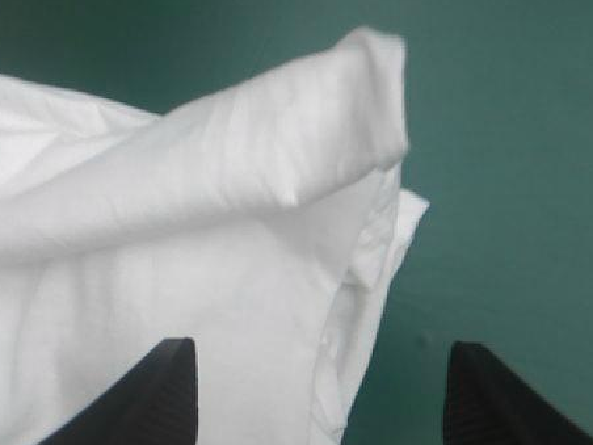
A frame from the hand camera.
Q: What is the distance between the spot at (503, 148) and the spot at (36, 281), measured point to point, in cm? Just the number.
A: 17.3
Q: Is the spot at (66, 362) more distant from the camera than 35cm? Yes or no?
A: No
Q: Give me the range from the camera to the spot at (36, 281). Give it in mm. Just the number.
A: 233
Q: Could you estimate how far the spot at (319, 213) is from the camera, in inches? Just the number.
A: 8.9
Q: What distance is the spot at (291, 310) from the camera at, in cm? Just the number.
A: 22.3
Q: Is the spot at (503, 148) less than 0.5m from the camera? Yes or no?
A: Yes
